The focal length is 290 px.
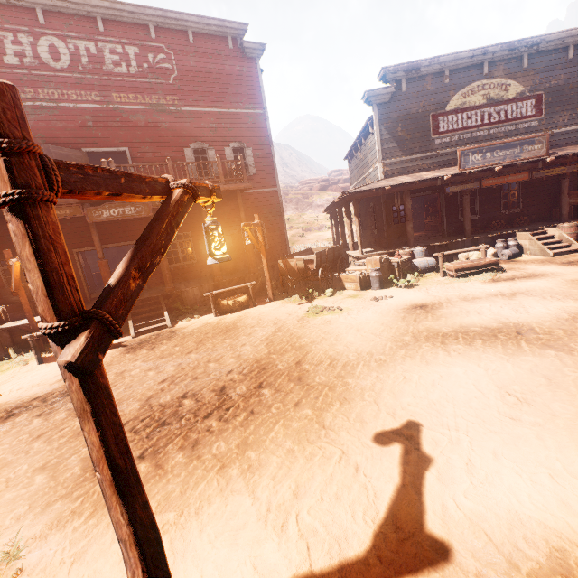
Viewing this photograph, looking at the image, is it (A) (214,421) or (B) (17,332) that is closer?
(A) (214,421)

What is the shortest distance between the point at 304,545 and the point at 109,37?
17.8 meters

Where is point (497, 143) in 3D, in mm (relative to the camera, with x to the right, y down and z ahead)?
(8436, -5910, 11711)

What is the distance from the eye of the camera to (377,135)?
44.8 ft

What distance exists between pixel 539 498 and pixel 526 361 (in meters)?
2.64

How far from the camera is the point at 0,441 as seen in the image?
4.71 meters

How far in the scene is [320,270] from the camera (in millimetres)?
10859

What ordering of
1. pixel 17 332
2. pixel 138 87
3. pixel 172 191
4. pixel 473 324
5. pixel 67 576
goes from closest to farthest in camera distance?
1. pixel 172 191
2. pixel 67 576
3. pixel 473 324
4. pixel 17 332
5. pixel 138 87

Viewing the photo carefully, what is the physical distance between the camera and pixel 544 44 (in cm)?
1251

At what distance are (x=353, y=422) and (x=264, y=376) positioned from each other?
2.10 metres

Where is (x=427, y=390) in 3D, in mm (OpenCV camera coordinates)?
(1988, 1457, 4145)

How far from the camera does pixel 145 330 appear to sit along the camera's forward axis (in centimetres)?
974

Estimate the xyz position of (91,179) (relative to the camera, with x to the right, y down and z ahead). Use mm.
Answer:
(-1123, -624, 1645)

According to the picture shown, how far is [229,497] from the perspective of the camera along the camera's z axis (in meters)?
2.95

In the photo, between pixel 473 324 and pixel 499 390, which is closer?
pixel 499 390

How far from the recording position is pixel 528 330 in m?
5.47

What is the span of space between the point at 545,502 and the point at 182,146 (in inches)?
633

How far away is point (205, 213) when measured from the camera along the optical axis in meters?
12.0

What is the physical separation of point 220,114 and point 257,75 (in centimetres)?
310

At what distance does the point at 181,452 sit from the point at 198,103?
15.4 meters

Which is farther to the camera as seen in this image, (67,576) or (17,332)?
(17,332)

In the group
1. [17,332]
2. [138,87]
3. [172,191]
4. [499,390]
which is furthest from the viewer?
[138,87]

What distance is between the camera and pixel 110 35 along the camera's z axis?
1220cm
